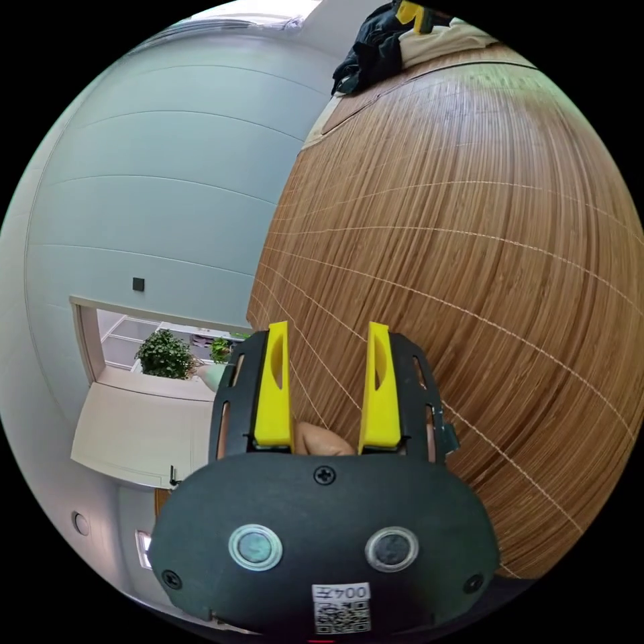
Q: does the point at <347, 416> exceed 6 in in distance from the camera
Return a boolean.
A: true
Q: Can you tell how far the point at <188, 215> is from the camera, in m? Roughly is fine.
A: 1.06 m
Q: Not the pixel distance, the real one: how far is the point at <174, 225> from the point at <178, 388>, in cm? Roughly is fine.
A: 193 cm
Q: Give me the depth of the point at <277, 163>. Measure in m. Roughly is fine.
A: 1.13 m
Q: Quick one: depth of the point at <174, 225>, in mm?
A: 1043 mm
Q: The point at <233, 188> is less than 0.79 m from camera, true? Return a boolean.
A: false
